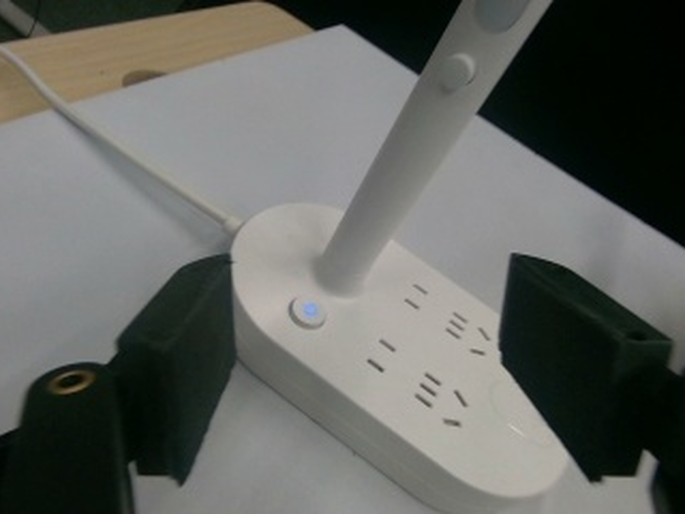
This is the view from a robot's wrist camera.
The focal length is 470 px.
* **greater camera distance (point (242, 118), point (386, 174)):** point (242, 118)
* **measured distance point (309, 493) to point (127, 320) (meters):** 0.105
* **spatial distance point (439, 474) to point (531, 478) (meters):** 0.040
* **measured distance point (437, 425) to point (386, 174) (meters):** 0.102
* **point (439, 474) z distance from camera (meters):** 0.180
